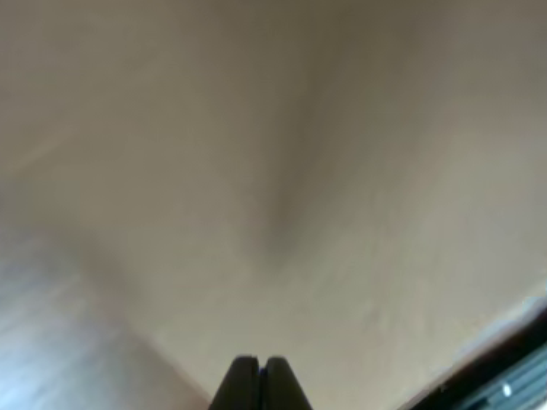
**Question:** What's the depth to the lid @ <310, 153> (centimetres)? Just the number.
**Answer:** 21.1

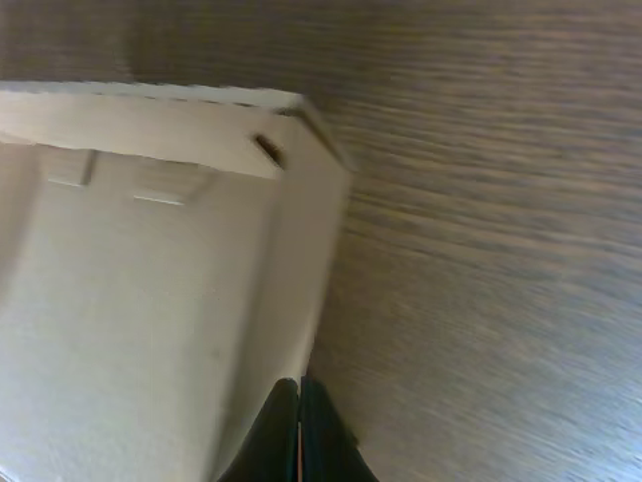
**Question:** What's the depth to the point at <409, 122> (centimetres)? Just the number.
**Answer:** 16.5

